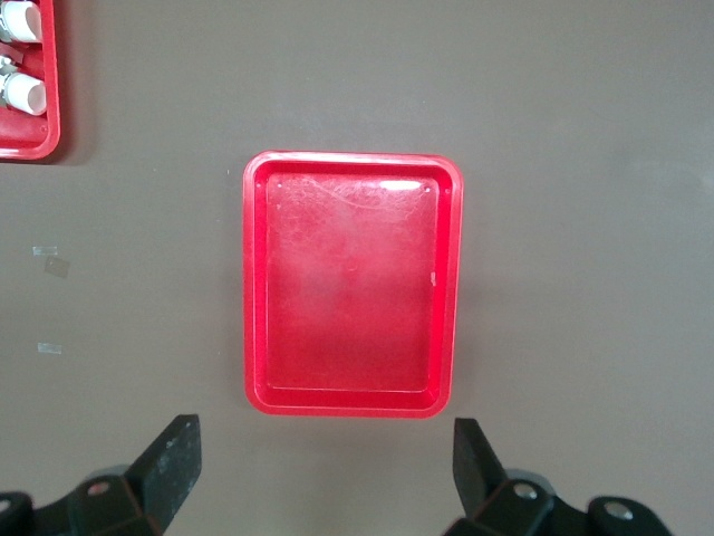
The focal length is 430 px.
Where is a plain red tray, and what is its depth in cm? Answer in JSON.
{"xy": [353, 235], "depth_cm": 55.7}
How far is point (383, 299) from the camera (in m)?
0.57
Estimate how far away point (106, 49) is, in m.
0.53
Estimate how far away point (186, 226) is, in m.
0.56
